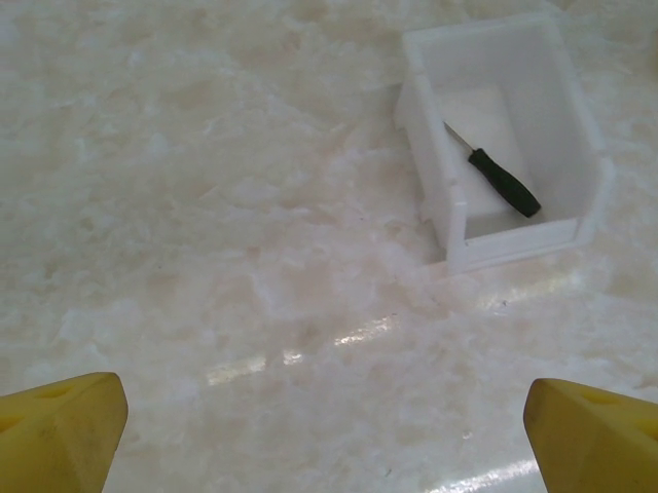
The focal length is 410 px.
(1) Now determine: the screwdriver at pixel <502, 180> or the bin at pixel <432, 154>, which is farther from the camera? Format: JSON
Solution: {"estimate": "screwdriver"}
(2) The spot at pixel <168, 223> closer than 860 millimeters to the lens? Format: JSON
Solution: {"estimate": true}
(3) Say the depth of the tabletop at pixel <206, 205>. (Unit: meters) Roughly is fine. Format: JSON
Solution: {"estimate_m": 0.35}
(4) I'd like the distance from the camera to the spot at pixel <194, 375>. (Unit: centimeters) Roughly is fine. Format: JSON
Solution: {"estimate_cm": 32}
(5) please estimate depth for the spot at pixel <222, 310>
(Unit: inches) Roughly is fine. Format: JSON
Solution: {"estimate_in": 13}
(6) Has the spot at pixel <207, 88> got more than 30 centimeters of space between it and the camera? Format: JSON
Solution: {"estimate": true}
